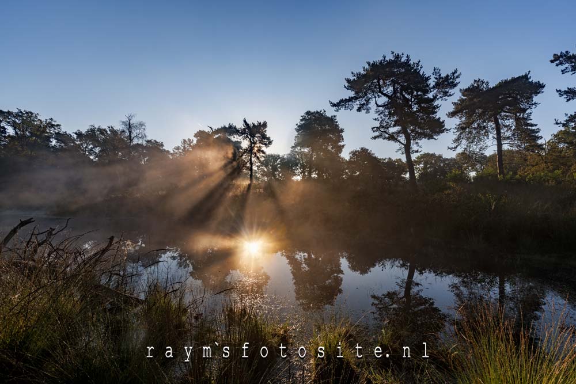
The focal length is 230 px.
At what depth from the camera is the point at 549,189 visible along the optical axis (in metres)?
12.7

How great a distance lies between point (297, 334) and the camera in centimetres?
396

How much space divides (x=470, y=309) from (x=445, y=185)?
13.3m

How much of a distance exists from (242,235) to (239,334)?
45.9 ft

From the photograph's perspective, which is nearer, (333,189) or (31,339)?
(31,339)

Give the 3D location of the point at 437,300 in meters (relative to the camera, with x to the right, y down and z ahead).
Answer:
(3.61, 2.63, 5.45)

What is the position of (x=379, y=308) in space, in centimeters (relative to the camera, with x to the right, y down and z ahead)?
(210, 266, 516)

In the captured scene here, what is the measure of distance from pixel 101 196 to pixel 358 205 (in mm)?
32759

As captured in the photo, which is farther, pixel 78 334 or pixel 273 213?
pixel 273 213

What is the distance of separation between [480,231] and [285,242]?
9.58 metres

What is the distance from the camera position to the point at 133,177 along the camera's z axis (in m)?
35.3

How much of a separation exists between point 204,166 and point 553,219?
106 ft

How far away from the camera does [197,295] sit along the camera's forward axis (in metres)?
5.33

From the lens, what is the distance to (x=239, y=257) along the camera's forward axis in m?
9.95

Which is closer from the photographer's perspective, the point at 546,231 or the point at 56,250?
the point at 56,250

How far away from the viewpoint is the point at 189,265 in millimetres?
8711

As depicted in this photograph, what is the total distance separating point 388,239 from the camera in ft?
40.8

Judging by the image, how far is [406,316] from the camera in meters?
4.72

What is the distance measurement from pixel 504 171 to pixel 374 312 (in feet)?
90.7

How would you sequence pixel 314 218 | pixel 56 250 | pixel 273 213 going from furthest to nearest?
pixel 273 213 > pixel 314 218 > pixel 56 250

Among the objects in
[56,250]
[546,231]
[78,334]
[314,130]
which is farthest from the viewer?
[314,130]

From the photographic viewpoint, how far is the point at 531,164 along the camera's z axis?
78.1ft

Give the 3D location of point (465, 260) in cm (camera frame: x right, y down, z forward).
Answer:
(677, 261, 860)
